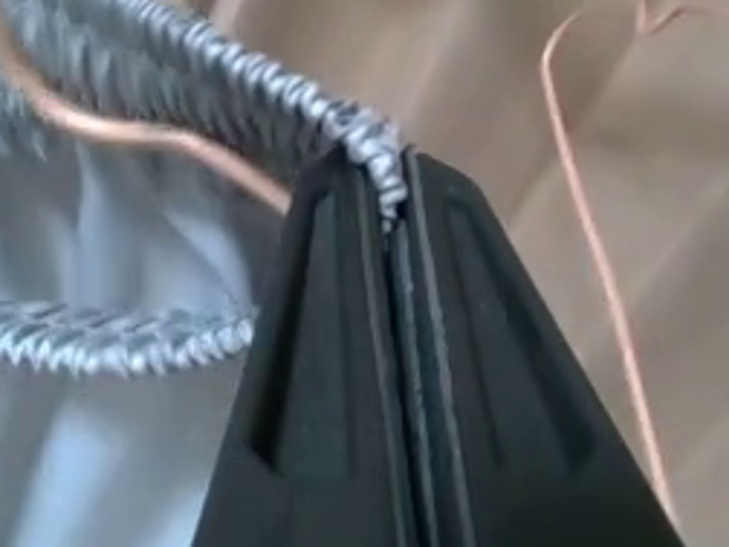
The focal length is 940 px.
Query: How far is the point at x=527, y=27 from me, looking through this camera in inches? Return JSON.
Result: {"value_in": 24.3}
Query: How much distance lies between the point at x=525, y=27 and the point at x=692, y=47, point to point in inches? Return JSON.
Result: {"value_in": 4.3}
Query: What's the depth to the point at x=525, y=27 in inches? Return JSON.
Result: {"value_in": 24.3}
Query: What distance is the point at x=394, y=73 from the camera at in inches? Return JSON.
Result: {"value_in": 26.5}
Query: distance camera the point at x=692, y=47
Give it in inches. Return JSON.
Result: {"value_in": 22.1}
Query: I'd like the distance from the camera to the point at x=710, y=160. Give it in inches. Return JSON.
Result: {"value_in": 22.9}
